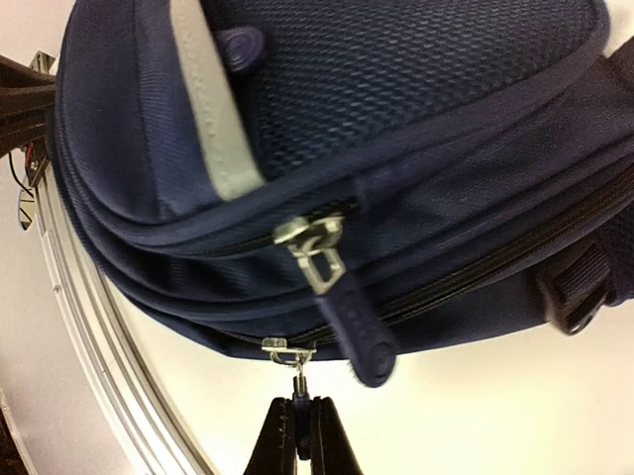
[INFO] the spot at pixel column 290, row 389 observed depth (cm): 22.7
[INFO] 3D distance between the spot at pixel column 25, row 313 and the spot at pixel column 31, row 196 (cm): 17.9
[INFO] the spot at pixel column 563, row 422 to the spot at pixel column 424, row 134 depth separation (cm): 8.2
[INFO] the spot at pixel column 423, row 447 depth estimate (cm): 18.8
